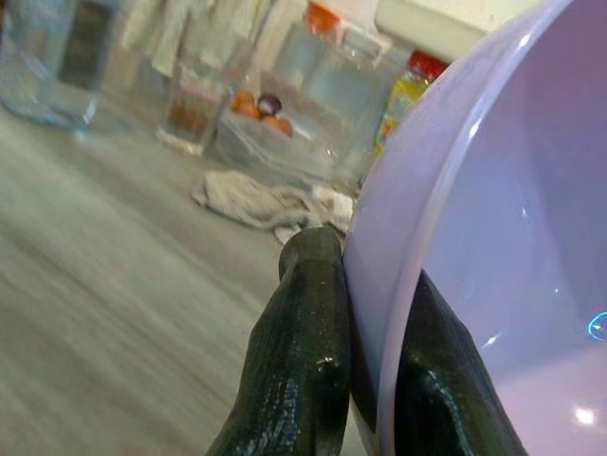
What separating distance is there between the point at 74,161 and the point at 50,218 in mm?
91

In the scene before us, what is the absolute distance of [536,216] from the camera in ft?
0.427

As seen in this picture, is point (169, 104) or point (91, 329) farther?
point (169, 104)

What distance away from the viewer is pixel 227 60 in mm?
435

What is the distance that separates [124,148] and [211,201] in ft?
0.364

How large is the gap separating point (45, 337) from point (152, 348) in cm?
4.8

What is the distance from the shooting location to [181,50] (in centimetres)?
42.6

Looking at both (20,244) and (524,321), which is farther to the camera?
(20,244)

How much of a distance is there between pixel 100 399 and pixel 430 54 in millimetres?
549

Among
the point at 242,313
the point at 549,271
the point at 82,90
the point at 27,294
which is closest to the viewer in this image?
the point at 549,271

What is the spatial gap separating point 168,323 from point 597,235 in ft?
0.685

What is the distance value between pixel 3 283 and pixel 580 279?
0.258 m

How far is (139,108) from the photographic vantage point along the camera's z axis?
49.8 cm

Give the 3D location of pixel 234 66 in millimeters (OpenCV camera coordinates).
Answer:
(-80, -177, 442)

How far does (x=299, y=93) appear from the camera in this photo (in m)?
0.602

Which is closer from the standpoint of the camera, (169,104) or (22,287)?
(22,287)

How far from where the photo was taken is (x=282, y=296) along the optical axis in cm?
6.5

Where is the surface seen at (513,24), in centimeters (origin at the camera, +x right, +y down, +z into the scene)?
(3.5, -3.3, 6.5)

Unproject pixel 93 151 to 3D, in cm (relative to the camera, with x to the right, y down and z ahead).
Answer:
(-19.3, -6.3, 34.9)

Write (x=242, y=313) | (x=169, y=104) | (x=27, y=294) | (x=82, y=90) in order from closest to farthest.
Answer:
(x=27, y=294) < (x=242, y=313) < (x=82, y=90) < (x=169, y=104)

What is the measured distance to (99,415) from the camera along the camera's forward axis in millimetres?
161

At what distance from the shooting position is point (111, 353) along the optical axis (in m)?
0.188

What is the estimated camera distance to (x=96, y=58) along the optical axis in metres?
0.339
